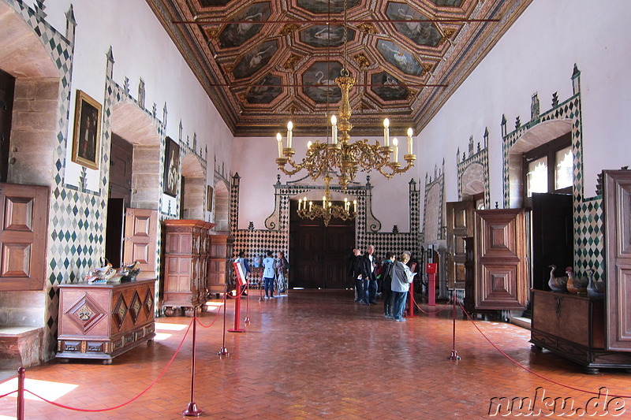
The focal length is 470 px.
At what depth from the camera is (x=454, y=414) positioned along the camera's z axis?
3.92 metres

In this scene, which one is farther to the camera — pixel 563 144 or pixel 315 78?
pixel 315 78

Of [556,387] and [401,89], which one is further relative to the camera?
[401,89]

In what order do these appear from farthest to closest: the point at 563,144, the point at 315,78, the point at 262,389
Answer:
1. the point at 315,78
2. the point at 563,144
3. the point at 262,389

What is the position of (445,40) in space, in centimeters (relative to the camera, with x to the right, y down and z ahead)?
(318, -416, 1163)

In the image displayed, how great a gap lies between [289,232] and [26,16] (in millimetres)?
12934

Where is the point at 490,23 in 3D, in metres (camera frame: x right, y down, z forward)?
(3.67, -3.91, 9.91)

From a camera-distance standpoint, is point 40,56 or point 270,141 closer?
point 40,56

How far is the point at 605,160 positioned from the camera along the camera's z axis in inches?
246

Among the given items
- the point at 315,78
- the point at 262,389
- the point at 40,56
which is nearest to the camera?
the point at 262,389

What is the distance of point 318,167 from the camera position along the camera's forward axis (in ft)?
33.6

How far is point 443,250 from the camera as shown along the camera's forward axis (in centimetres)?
1355

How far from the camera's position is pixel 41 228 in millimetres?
5395

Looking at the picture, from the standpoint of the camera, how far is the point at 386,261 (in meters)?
10.7

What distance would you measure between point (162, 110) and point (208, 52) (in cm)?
319

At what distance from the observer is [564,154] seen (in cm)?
790

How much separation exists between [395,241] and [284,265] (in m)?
4.72

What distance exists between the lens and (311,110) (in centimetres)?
1742

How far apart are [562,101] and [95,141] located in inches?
274

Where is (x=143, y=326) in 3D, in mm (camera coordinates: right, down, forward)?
(-2369, 1605, 6516)

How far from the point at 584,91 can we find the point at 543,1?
2.16 meters

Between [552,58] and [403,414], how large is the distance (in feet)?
21.0

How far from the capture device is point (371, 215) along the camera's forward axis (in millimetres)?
17531
